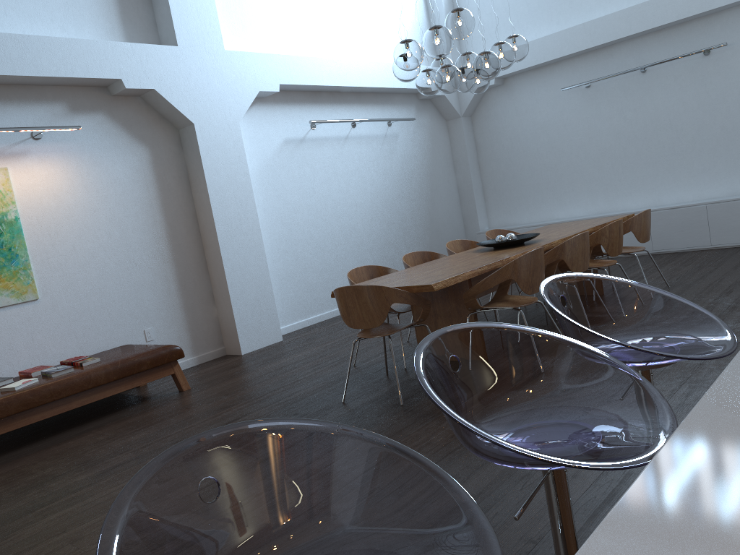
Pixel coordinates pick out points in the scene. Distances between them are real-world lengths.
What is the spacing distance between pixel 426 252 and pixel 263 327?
217 centimetres

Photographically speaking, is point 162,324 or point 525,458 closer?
point 525,458

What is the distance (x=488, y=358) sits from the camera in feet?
4.92

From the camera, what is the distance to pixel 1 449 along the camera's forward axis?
4987mm

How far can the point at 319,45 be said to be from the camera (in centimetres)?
869

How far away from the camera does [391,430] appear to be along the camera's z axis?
12.6ft

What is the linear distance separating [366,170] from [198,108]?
300cm

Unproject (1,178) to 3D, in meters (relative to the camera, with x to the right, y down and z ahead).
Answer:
(-3.25, -0.87, 5.64)

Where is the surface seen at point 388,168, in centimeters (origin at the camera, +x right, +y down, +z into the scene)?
(28, -164, 960)

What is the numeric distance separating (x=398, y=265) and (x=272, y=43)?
3578mm

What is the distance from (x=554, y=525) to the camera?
4.36 ft

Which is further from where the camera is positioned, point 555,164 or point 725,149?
point 555,164

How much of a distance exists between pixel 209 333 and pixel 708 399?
21.1 feet

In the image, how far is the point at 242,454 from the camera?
3.36ft

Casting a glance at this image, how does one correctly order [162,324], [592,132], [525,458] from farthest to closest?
1. [592,132]
2. [162,324]
3. [525,458]

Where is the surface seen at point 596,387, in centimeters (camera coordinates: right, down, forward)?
(51, 25, 145)

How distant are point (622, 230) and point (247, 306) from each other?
3968 mm

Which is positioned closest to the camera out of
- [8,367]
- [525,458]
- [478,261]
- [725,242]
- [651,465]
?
[651,465]

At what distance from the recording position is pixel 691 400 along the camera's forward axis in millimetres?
3436

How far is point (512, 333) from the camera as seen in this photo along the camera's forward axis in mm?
1529

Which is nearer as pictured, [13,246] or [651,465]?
[651,465]

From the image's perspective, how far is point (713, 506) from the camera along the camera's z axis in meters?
0.82

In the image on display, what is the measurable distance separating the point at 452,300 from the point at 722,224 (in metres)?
5.10
